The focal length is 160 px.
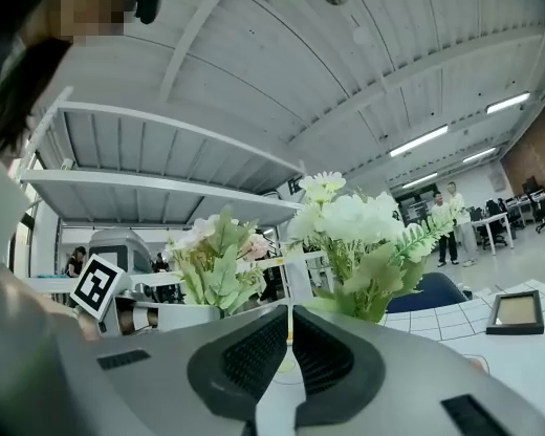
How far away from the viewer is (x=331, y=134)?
8.168 ft

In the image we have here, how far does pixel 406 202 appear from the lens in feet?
13.187

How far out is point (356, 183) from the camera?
423.0cm

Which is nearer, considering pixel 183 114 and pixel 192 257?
pixel 192 257

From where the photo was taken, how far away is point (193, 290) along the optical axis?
199 millimetres

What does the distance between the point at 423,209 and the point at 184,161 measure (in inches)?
231.49

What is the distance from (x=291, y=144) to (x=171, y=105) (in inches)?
72.05

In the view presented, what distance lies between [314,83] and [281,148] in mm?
1120

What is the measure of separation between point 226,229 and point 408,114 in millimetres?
3435

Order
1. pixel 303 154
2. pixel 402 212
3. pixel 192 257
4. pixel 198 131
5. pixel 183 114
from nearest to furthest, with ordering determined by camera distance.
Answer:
pixel 192 257 → pixel 198 131 → pixel 183 114 → pixel 303 154 → pixel 402 212

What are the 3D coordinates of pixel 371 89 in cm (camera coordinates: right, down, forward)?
(123.7, -171.9, 152.2)

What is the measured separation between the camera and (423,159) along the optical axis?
311.5 cm

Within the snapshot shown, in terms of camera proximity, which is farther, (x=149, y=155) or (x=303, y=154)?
(x=303, y=154)

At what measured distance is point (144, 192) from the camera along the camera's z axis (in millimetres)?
738

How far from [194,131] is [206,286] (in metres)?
1.042

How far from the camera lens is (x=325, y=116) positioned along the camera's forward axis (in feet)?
6.736

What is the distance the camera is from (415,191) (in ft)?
12.319

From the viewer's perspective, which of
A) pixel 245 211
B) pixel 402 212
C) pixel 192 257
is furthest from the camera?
pixel 402 212

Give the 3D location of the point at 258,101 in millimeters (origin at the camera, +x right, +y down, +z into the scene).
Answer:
(-208, -1495, 1794)

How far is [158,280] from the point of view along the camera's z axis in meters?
0.568

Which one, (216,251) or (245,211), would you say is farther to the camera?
(245,211)

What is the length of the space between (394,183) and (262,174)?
456.7 centimetres

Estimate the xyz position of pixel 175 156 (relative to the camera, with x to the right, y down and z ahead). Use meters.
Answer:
(-0.746, -0.472, 1.098)
